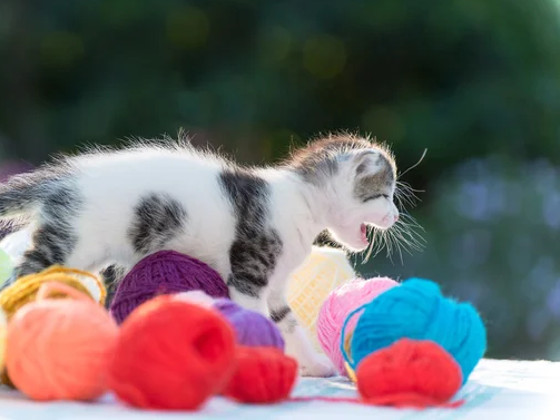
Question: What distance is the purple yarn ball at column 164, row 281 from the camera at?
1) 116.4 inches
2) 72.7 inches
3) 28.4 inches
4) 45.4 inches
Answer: 3

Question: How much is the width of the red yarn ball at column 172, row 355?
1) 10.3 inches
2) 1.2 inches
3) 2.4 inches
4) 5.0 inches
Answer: 3

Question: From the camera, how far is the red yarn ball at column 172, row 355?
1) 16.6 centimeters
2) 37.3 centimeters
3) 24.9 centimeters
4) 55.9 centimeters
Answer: 4

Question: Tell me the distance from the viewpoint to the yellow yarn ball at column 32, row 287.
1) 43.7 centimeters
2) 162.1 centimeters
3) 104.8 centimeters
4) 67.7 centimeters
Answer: 4

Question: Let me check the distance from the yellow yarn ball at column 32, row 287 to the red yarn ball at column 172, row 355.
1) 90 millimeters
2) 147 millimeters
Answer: 2

